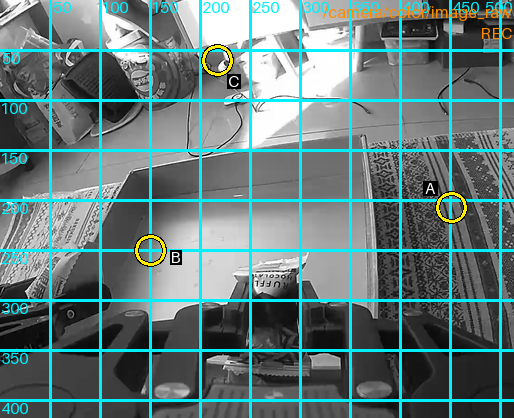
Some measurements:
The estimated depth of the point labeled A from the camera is 247 mm.
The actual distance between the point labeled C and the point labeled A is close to 1075 mm.
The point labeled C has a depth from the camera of 1135 mm.
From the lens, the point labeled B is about 324 mm away.
